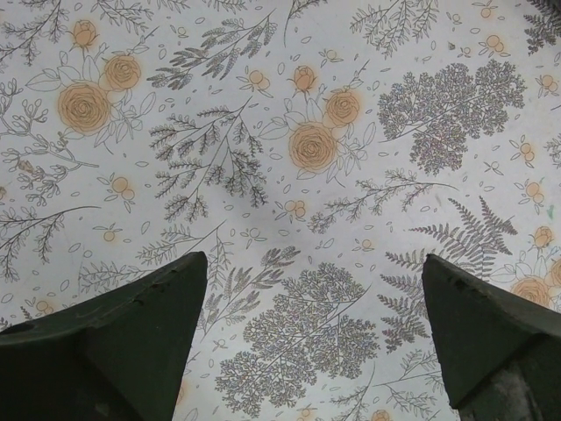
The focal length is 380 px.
### Tell me if pixel <51, 345> is farther away than pixel <74, 67>. Reply YES or NO.
NO.

### depth from camera for pixel <189, 205>
Roughly is fine. Tell me briefly.
Pixel <189, 205> appears at a camera distance of 31 centimetres.

### Answer this for the image: pixel <560, 337> closer to the camera than pixel <366, 105>? Reply YES or NO.
YES.

### How far is pixel <48, 67> from me, looking through this camera? Roughly is fine. Tell me briefly.
The range from the camera to pixel <48, 67> is 31 centimetres.

### Where along the depth axis is pixel <321, 170>, counting from the camera? Roughly is fine. Tell me briefly.
From the lens, pixel <321, 170> is about 31 centimetres away.

